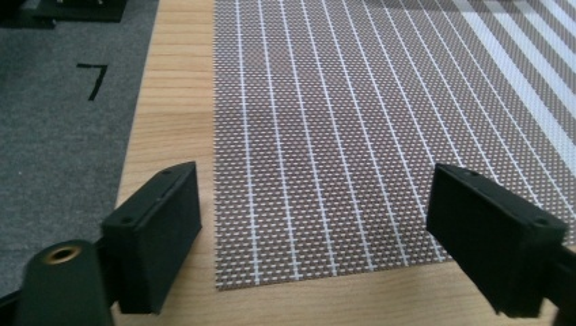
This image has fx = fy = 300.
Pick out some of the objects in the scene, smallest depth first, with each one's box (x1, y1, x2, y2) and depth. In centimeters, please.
1. brown striped woven placemat: [215, 0, 576, 289], 13.0 cm
2. black metal base: [0, 10, 56, 30], 107.1 cm

